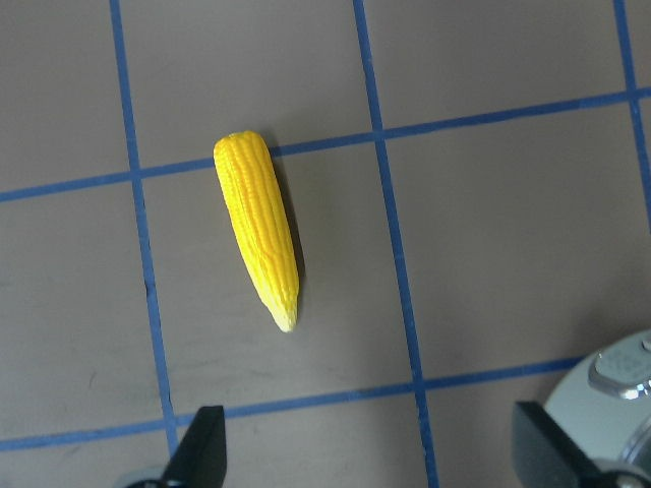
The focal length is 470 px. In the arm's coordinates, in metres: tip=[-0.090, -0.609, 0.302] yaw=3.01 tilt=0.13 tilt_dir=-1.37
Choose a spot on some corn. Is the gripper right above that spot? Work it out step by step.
Corn: pixel (242, 160)
Spot straight below the gripper: (354, 311)
Error right in the image: about -0.098 m
Error up in the image: about 0.138 m
Image right, in the arm's axes = (cos(yaw), sin(yaw)) = (cos(3.01), sin(3.01)) = (-0.991, 0.131)
Image up, in the arm's axes = (-sin(yaw), cos(yaw)) = (-0.131, -0.991)
Move = error right * image right + error up * image up = -0.098 * (-0.991, 0.131) + 0.138 * (-0.131, -0.991) = (0.079, -0.150) m
Target = tip + move = (-0.090, -0.609) + (0.079, -0.150) = (-0.011, -0.759) m
Length of the move = sqrt(0.079^2 + (-0.150)^2) = 0.170 m
Lined up (within 0.02 m)? 0.170 >= 0.02, so no
